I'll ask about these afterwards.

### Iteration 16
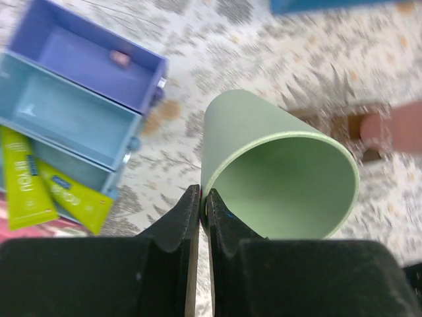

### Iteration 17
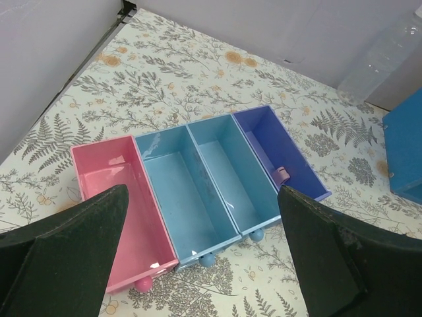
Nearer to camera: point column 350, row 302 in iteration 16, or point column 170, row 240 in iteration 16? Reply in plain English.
point column 350, row 302 in iteration 16
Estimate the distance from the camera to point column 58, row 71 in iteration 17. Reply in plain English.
Maybe 17.6in.
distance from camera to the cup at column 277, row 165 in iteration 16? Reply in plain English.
The depth is 7.9in.
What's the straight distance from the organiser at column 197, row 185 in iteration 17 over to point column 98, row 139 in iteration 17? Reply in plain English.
~6.7in
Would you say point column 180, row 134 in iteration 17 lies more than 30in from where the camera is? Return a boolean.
False
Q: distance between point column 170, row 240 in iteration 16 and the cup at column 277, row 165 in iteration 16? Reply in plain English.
approx 5.6in
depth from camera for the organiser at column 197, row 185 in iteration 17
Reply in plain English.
14.8in from the camera.
